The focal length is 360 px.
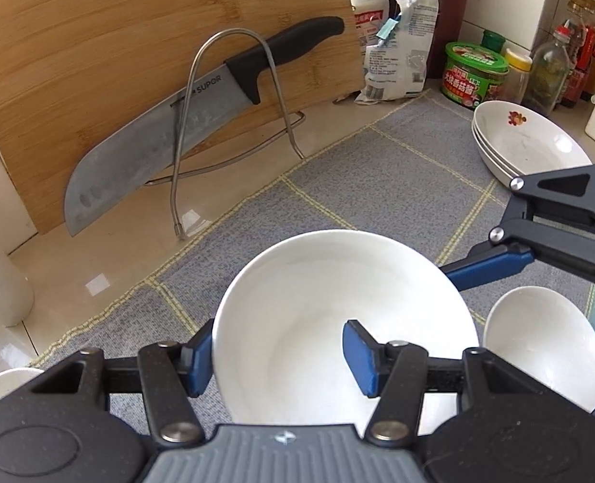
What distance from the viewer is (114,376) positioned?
9.0 centimetres

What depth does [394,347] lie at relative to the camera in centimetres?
11.3

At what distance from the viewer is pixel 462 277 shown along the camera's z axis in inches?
5.99

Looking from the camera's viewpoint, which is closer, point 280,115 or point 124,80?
point 124,80

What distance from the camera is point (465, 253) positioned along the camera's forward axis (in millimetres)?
293

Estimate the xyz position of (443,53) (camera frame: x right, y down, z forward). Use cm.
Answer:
(24.4, -31.1, 50.1)

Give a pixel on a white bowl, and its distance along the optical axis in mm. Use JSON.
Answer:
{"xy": [337, 304], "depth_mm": 175}

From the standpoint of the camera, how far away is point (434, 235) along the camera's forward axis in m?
0.30

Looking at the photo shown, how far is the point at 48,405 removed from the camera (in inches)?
2.20

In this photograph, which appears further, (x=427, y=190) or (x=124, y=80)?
(x=427, y=190)

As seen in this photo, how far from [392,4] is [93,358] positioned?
594 millimetres

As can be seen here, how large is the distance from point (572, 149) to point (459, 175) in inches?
7.78

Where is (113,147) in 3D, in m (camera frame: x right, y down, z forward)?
(-0.129, -0.067, 0.224)

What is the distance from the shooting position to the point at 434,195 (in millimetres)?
339

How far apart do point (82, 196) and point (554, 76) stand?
663 mm

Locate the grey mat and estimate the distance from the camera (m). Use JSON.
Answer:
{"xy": [385, 179], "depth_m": 0.350}

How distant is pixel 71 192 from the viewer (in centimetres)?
21.5

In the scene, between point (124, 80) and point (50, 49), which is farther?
point (124, 80)

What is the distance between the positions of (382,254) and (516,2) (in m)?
0.58
